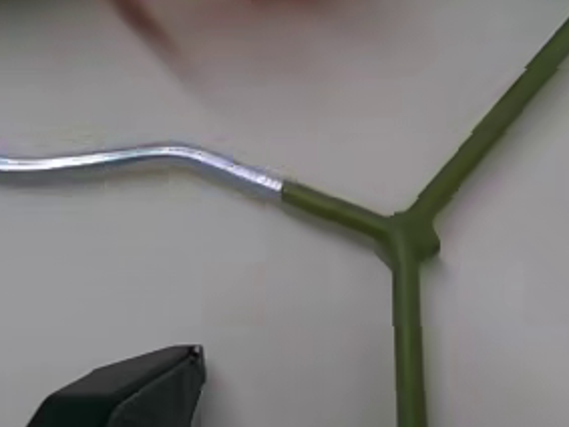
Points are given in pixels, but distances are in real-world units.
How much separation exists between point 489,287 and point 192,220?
4.5 cm

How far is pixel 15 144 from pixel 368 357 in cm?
6.2

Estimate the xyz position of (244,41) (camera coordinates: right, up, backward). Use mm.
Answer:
(-6, 28, -134)

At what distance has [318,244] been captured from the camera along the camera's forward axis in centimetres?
11.8

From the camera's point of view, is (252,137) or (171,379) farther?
(252,137)

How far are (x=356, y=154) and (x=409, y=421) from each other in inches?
1.69

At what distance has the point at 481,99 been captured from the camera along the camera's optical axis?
13.0 cm

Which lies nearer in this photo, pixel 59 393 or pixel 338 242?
pixel 59 393

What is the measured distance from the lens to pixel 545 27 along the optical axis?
0.137 metres

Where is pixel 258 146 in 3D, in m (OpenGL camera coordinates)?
(-0.004, 0.010, -0.125)

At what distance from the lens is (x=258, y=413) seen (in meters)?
0.108

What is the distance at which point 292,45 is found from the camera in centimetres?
13.3

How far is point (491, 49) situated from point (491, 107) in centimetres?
1.2

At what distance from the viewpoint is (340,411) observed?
0.108 meters

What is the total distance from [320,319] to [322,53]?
0.045 meters

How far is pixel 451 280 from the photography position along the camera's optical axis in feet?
0.381

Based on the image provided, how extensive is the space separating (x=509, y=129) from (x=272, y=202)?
41 mm

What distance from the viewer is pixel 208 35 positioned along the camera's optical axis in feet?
0.438

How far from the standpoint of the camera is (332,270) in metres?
0.116

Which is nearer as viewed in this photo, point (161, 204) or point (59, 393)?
point (59, 393)

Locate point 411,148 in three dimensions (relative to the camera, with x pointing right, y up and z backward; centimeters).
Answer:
(2.0, 1.0, -12.6)
